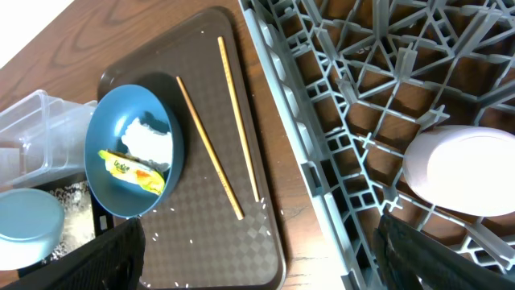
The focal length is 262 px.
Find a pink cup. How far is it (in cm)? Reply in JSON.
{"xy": [470, 173], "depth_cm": 16.4}
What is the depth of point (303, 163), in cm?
22.1
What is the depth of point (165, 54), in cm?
42.5
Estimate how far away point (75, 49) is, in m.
0.539
